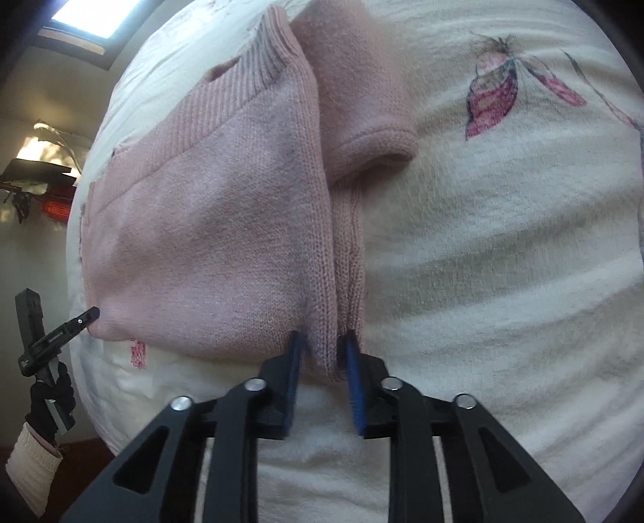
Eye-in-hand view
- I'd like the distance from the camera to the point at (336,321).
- 11.4 centimeters
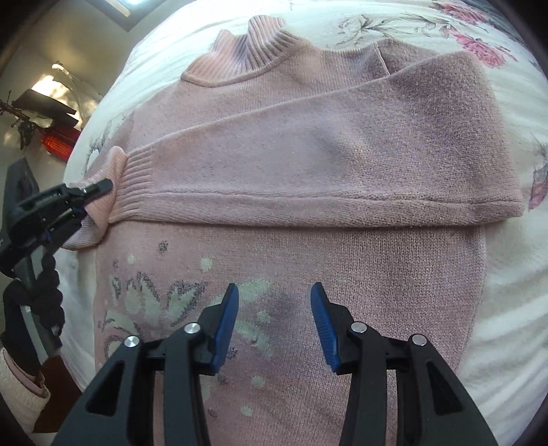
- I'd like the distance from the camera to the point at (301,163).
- 15.8 centimeters
